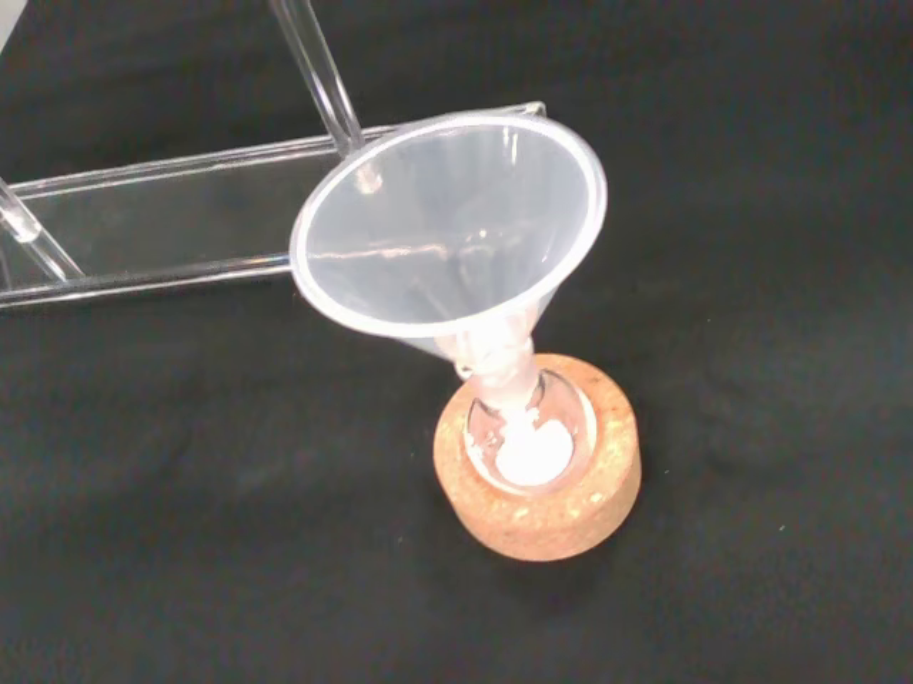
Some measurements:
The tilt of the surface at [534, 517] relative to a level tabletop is 10 deg.
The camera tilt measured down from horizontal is 51 deg.
